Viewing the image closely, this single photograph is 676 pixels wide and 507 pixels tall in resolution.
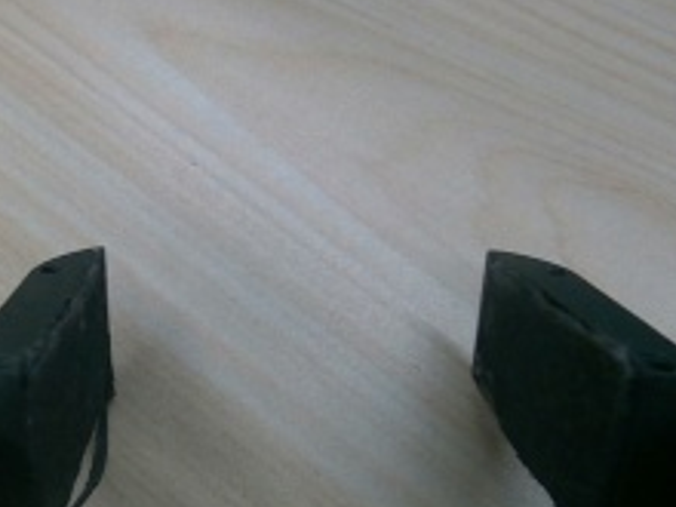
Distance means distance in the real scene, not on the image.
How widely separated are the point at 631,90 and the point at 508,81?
0.026 m

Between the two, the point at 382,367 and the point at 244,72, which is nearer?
the point at 382,367

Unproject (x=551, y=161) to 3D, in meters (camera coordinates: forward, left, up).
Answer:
(0.138, -0.041, 0.018)

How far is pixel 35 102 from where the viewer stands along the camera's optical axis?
129 mm

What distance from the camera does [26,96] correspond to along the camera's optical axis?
0.130 m

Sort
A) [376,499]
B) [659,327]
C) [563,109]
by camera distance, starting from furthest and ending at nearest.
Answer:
[563,109], [659,327], [376,499]

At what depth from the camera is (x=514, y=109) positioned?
0.144 meters

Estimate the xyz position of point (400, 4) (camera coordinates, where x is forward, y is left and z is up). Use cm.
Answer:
(15.6, -1.4, 5.7)

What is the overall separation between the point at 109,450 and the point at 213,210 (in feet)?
0.153

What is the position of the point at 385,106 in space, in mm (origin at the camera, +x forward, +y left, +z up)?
(140, -9, 30)

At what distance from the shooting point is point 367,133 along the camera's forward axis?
136mm

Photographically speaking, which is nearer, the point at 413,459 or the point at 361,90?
the point at 413,459

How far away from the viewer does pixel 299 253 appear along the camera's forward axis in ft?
0.395

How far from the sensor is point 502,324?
91mm

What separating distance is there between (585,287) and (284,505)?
0.052 m

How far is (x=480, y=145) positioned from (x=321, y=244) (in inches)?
1.58

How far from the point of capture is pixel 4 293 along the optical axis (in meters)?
0.108

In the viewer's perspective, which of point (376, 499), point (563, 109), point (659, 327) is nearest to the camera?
point (376, 499)

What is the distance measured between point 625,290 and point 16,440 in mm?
104

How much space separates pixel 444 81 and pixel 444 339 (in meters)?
0.059

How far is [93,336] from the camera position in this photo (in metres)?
0.080

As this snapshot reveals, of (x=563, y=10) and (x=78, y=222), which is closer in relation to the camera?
(x=78, y=222)

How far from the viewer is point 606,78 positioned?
0.151 meters
